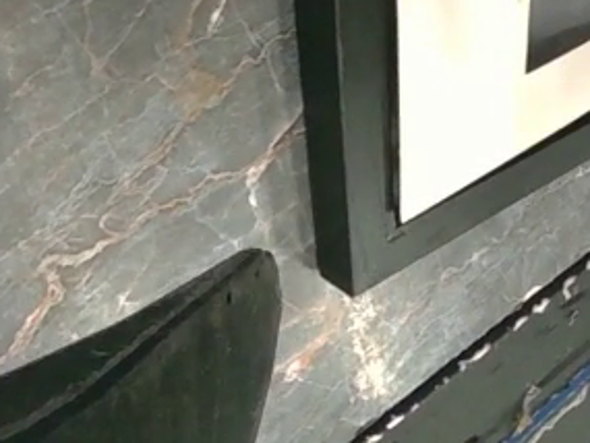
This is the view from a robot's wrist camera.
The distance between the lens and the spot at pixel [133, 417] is 10.1 centimeters.
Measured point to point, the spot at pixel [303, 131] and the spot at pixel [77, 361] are 12.6 centimeters apart.
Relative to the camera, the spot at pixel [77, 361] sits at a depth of 10.4 centimeters.
